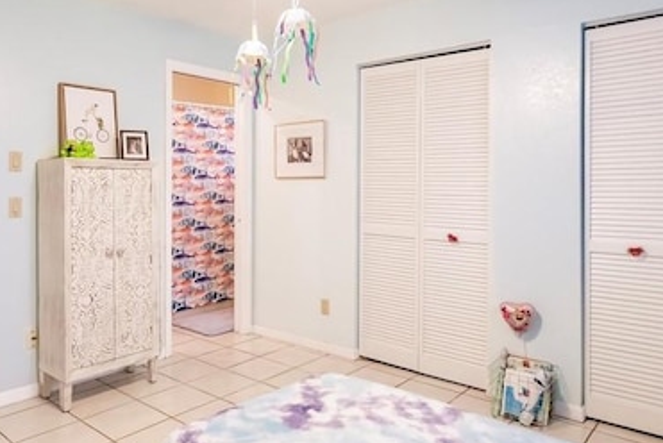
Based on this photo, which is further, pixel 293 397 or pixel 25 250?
pixel 25 250

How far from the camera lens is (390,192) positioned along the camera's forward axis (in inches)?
147

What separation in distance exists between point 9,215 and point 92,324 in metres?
0.80

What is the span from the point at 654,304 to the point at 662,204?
19.9 inches

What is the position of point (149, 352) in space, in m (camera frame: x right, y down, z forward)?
(-1.17, 0.83, 3.34)

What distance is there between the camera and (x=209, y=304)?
5.66 metres

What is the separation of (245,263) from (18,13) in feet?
8.26

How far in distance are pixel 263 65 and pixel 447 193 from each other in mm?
1716

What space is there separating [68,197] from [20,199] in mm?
365

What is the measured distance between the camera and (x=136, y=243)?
324 cm

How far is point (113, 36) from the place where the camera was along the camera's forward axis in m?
3.38

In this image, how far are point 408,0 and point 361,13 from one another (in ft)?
1.19

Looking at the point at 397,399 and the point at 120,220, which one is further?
the point at 120,220

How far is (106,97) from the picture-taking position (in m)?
3.34

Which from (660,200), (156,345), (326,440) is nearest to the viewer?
(326,440)

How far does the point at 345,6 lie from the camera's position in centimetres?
357

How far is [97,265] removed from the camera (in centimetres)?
304

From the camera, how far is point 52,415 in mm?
2865

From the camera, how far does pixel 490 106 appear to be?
3.24m

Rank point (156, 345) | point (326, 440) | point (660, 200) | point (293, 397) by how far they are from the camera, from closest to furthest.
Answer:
point (326, 440) → point (293, 397) → point (660, 200) → point (156, 345)

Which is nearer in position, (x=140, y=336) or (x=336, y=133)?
(x=140, y=336)

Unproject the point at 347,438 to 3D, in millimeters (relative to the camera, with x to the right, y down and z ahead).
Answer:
(42, 688, 1748)

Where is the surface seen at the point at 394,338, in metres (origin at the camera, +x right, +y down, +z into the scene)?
(0.41, 0.80, 3.79)
